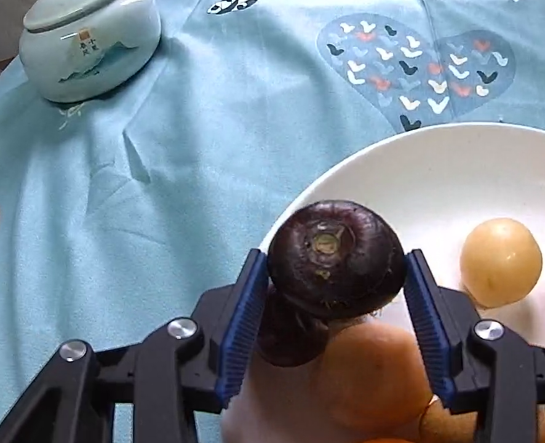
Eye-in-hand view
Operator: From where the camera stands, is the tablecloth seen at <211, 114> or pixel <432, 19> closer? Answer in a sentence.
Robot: Looking at the tablecloth seen at <211, 114> and pixel <432, 19>, what sits nearer the lens is the tablecloth seen at <211, 114>.
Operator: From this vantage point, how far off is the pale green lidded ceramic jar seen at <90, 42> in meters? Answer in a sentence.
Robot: Seen from the camera, the pale green lidded ceramic jar seen at <90, 42> lies at a depth of 0.241 meters.
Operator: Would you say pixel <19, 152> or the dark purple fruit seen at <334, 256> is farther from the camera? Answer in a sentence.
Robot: Comparing pixel <19, 152> with the dark purple fruit seen at <334, 256>, the object at greater depth is pixel <19, 152>.
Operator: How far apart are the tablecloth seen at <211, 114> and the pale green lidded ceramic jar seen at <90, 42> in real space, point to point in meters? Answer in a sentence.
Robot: In the real scene, the tablecloth seen at <211, 114> and the pale green lidded ceramic jar seen at <90, 42> are separated by 0.117 meters, point to point.
